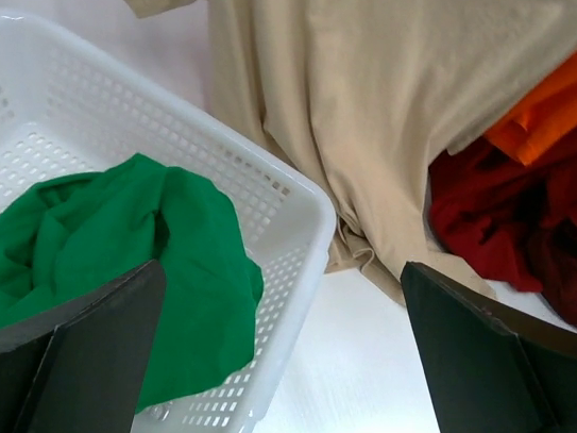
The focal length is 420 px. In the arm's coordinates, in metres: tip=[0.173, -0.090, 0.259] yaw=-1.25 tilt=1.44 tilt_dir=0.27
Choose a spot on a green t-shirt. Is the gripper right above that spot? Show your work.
Green t-shirt: at (107, 256)
Going straight down, the gripper lands at: (197, 365)
Error right in the picture ≈ -0.069 m
Error up in the picture ≈ 0.052 m
Picture right, in the arm's axes = (cos(yaw), sin(yaw)) = (cos(-1.25), sin(-1.25)) = (0.315, -0.949)
Picture up, in the arm's axes = (-sin(yaw), cos(yaw)) = (0.949, 0.315)
Move = error right × picture right + error up × picture up = -0.069 × (0.315, -0.949) + 0.052 × (0.949, 0.315) = (0.028, 0.082) m
Target = tip + move = (0.173, -0.090) + (0.028, 0.082) = (0.201, -0.008) m
Distance to move = √(0.028² + 0.082²) = 0.087 m
Lined up (within 0.02 m)? 0.087 ≥ 0.02, so no
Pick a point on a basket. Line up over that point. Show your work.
Basket: at (300, 226)
Going straight down, the gripper lands at: (197, 365)
Error right in the picture ≈ 0.082 m
Error up in the picture ≈ 0.136 m
Picture right, in the arm's axes = (cos(yaw), sin(yaw)) = (cos(-1.25), sin(-1.25)) = (0.315, -0.949)
Picture up, in the arm's axes = (-sin(yaw), cos(yaw)) = (0.949, 0.315)
Move = error right × picture right + error up × picture up = 0.082 × (0.315, -0.949) + 0.136 × (0.949, 0.315) = (0.155, -0.035) m
Target = tip + move = (0.173, -0.090) + (0.155, -0.035) = (0.328, -0.125) m
Distance to move = √(0.155² + (-0.035)²) = 0.159 m
Lined up before moving (within 0.02 m)? 0.159 ≥ 0.02, so no
